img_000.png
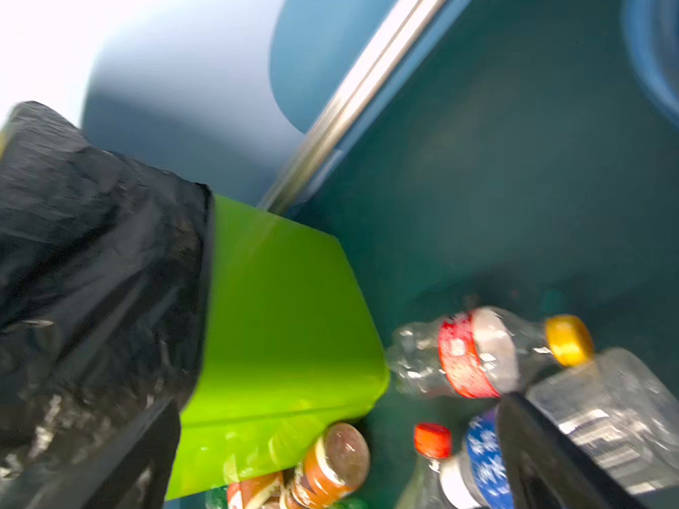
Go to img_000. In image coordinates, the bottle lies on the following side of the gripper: right.
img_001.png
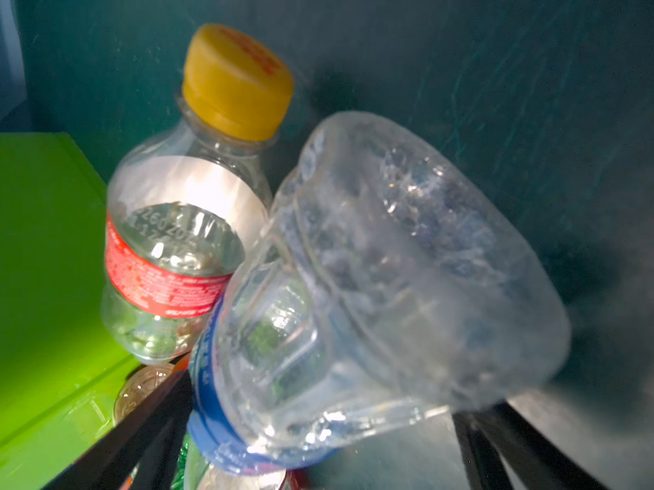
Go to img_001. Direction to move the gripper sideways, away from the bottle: right.
